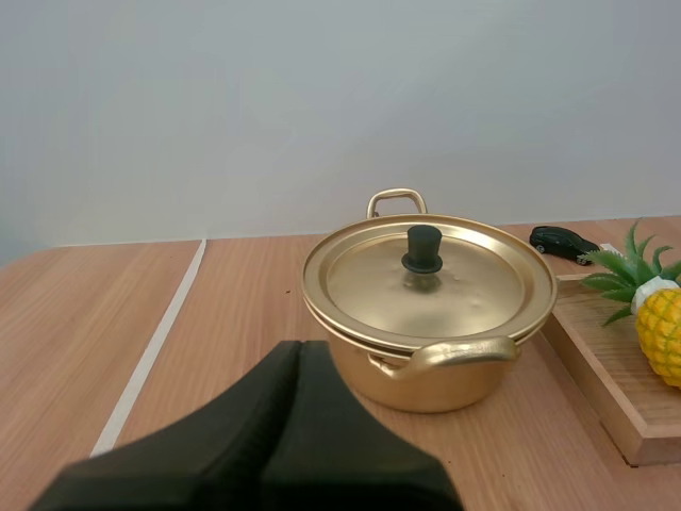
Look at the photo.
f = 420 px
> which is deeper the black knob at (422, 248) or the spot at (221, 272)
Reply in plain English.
Out of the black knob at (422, 248) and the spot at (221, 272), the one further from the camera is the spot at (221, 272).
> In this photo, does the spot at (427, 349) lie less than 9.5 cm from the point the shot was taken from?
no
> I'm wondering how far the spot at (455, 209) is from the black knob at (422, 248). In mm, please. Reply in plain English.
The 3D distance between the black knob at (422, 248) and the spot at (455, 209) comes to 241 mm.
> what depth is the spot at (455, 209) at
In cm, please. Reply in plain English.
The estimated depth of the spot at (455, 209) from the camera is 49.4 cm.
